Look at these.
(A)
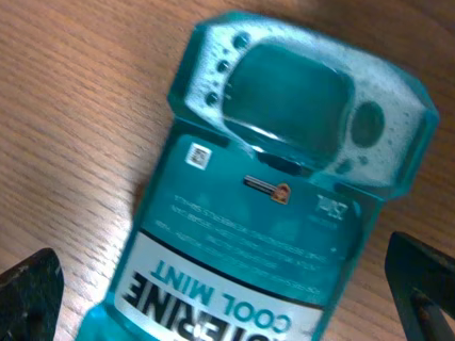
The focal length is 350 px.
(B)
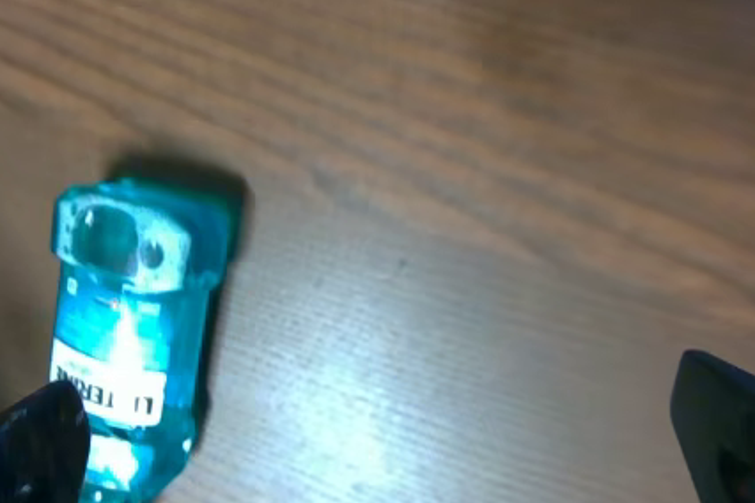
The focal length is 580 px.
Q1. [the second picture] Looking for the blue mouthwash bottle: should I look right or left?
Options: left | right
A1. left

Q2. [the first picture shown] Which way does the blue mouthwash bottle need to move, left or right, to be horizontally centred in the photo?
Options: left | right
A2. left

